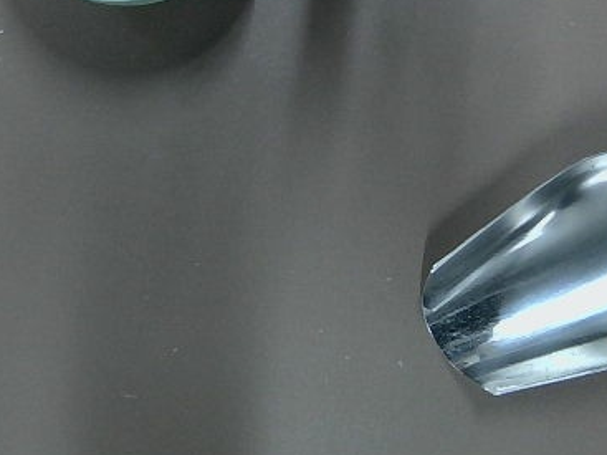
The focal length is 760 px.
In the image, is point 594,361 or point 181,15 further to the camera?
point 181,15

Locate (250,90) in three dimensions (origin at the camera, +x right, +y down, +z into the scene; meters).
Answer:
(-0.027, -0.071, 0.394)

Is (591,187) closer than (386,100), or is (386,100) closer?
(591,187)

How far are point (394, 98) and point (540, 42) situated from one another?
0.268ft

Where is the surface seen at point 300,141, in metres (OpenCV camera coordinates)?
(-0.002, -0.045, 0.394)

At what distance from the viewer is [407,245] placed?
39.3 cm

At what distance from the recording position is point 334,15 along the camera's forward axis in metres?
0.394

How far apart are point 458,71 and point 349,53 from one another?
58 millimetres

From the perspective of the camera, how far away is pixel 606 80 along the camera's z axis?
39.3 centimetres

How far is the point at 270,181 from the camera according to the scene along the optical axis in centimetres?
39.4

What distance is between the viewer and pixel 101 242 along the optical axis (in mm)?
394

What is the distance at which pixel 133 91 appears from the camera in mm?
395

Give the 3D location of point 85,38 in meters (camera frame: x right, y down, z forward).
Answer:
(-0.114, -0.098, 0.395)

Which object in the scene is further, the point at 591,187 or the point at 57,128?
the point at 57,128

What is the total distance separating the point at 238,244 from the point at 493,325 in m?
0.133

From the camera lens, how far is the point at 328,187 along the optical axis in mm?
394

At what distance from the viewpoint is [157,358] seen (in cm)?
39.4

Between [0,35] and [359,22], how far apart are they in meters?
0.187

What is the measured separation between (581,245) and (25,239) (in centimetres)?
27.8

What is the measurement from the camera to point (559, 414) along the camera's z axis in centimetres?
39.2

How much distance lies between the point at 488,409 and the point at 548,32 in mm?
197
